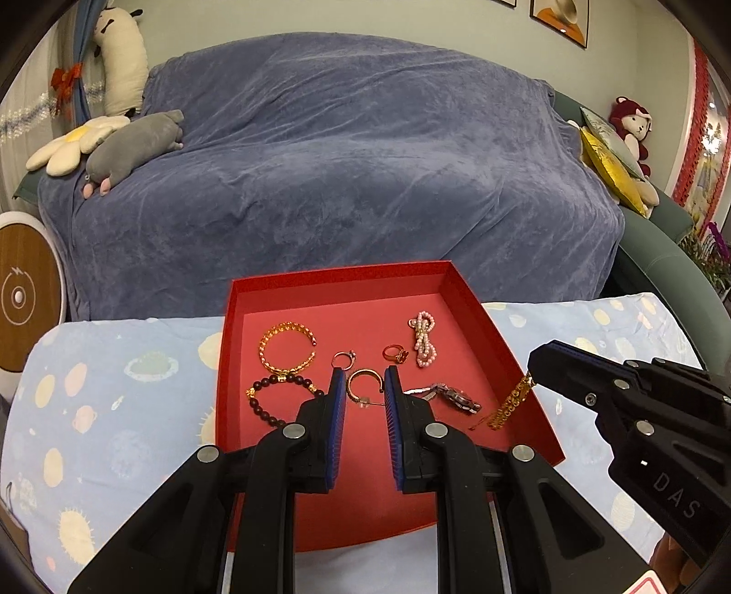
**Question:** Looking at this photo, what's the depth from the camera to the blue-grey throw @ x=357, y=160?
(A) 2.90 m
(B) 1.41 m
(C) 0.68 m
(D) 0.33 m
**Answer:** (C)

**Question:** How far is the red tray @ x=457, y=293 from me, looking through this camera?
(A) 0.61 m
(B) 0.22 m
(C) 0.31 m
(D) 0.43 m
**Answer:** (C)

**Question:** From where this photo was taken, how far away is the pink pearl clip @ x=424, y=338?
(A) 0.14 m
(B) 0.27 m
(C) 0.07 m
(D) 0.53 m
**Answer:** (B)

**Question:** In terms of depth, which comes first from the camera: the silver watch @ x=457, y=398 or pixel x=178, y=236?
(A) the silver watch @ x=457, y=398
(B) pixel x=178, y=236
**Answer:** (A)

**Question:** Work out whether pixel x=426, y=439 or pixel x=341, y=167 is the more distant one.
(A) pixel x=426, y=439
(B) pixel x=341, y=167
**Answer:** (B)

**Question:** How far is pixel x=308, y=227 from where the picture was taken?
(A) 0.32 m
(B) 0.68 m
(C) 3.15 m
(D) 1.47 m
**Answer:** (B)

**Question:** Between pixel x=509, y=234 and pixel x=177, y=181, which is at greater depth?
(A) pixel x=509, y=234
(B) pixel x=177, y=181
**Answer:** (A)

